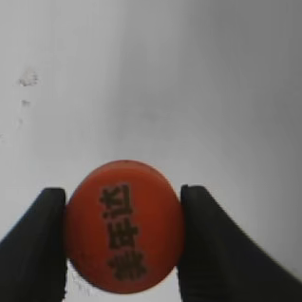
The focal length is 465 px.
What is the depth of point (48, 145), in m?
0.182
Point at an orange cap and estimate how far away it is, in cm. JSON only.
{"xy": [124, 226], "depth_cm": 10.1}
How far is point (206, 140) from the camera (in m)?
0.173
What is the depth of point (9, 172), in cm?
18.6
